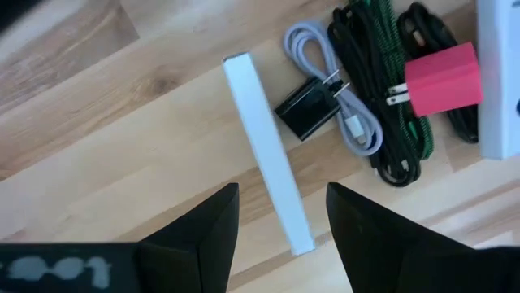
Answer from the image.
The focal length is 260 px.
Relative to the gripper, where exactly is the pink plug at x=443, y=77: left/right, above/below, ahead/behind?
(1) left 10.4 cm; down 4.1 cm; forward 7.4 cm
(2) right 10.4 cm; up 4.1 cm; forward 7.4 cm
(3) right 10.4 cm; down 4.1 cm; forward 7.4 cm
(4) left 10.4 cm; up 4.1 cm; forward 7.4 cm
(2)
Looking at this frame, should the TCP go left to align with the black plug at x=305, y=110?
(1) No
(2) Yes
(1)
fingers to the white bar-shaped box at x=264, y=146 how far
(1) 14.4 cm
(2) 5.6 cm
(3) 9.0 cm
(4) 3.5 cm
(4)
